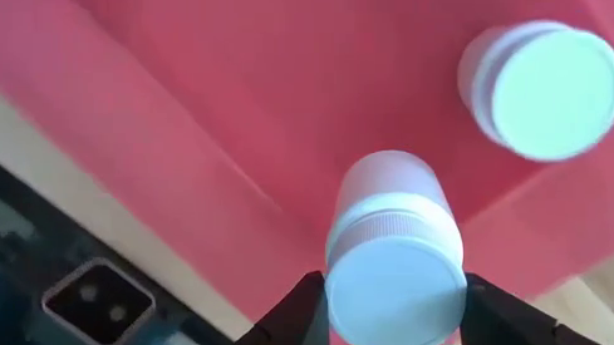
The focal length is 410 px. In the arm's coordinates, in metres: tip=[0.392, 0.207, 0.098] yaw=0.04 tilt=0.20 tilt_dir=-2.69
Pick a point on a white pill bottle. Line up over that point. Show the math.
White pill bottle: pixel (391, 207)
Where the gripper would land: (399, 286)
Error right in the picture ≈ -0.004 m
Error up in the picture ≈ 0.019 m
Picture right, in the arm's axes = (cos(yaw), sin(yaw)) = (cos(0.04), sin(0.04)) = (0.999, 0.040)
Picture up, in the arm's axes = (-sin(yaw), cos(yaw)) = (-0.040, 0.999)
Move = error right × picture right + error up × picture up = -0.004 × (0.999, 0.040) + 0.019 × (-0.040, 0.999) = (-0.005, 0.019) m
New position = tip + move = (0.392, 0.207) + (-0.005, 0.019) = (0.387, 0.226) m
Distance to move = √((-0.005)² + 0.019²) = 0.01965 m
Lined up before the move (within 0.02 m)? 0.01965 < 0.02, so yes
